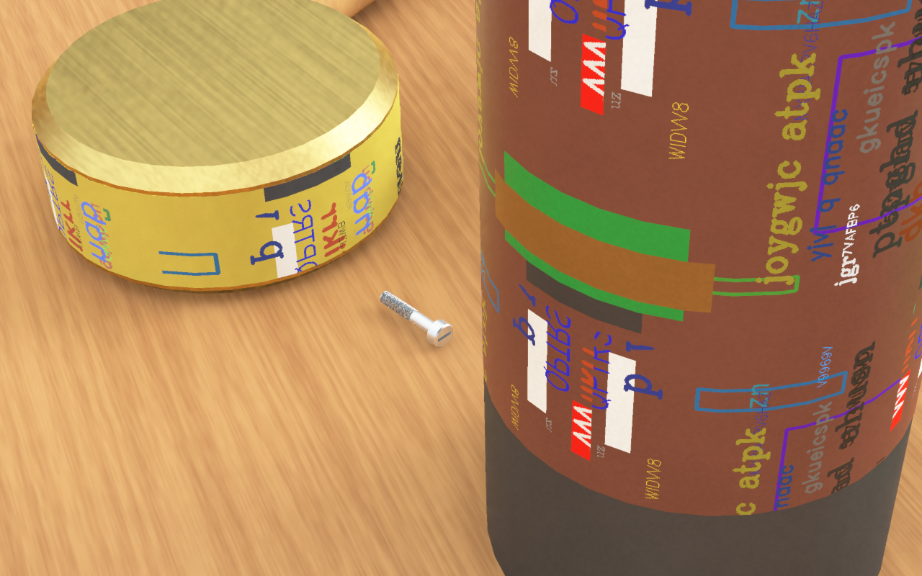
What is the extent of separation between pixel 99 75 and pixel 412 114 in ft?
0.282

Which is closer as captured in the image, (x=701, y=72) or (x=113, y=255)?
(x=701, y=72)

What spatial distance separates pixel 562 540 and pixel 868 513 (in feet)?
0.169

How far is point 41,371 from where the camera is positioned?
0.345m

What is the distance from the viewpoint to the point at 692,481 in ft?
0.821

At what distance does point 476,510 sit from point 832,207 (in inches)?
4.63

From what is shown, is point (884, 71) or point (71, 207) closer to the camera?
point (884, 71)

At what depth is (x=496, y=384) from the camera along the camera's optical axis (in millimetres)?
271

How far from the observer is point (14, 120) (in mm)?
422

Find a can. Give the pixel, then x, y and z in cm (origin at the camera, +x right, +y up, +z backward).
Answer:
(220, 142), at (-5.2, 3.2, -34.9)

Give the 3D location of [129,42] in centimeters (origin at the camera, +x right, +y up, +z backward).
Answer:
(-7.9, 5.9, -38.3)

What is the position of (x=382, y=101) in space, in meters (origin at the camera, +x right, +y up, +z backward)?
(-0.018, 0.042, -0.365)

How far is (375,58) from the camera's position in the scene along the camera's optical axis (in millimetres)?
375

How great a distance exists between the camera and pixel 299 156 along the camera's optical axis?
34.7cm

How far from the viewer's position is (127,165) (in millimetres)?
345

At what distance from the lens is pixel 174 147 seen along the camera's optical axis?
1.142 feet

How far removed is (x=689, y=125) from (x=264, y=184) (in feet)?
0.500

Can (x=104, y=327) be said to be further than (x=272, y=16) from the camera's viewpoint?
No
